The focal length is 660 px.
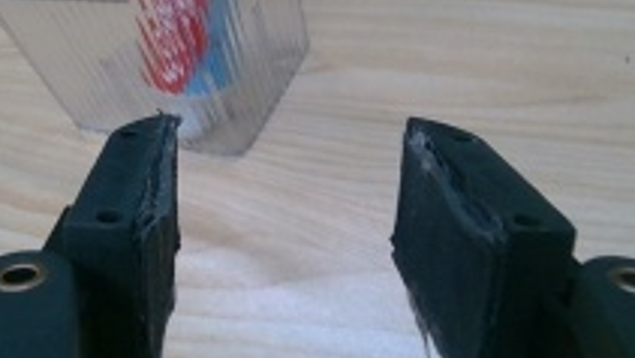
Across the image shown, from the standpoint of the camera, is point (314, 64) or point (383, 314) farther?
point (314, 64)

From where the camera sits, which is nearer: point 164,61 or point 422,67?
point 164,61

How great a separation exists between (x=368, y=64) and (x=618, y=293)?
0.237m

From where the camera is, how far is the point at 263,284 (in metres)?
0.236

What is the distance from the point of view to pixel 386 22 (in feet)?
1.037

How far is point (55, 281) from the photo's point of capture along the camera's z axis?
6.6 centimetres

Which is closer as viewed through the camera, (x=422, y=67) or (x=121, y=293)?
(x=121, y=293)

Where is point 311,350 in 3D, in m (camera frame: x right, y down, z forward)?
(-0.003, 0.055, 0.216)

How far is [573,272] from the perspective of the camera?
76mm

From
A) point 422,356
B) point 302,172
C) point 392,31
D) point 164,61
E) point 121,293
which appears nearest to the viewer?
point 121,293

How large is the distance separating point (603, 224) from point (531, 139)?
4.3 centimetres

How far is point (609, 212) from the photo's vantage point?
229 mm

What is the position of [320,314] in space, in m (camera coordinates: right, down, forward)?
(0.000, 0.045, 0.224)

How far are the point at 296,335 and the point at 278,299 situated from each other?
0.016 meters

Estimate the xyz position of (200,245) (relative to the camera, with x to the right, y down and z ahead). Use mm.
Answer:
(-46, 26, 252)

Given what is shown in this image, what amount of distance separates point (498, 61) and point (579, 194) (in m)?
0.074

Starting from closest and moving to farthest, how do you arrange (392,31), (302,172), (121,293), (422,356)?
(121,293) → (422,356) → (302,172) → (392,31)

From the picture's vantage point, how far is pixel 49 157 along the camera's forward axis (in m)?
0.303

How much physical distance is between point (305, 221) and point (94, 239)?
0.590 ft

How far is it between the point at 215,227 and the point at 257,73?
0.066 m

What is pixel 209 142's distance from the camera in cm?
27.4

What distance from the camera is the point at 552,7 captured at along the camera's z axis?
0.982ft

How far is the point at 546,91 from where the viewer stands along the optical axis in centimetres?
26.8
